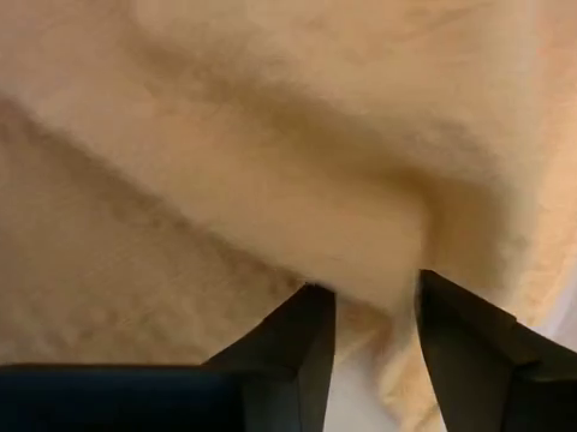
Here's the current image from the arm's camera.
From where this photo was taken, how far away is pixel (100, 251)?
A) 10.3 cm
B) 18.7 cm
A)
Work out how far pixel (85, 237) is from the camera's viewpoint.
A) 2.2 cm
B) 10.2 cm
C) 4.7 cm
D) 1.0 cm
B)
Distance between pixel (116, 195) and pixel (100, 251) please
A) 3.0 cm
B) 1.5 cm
B)
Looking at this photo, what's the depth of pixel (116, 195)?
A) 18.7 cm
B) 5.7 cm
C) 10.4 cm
C)
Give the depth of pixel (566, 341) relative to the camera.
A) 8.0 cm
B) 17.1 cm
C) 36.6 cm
B)
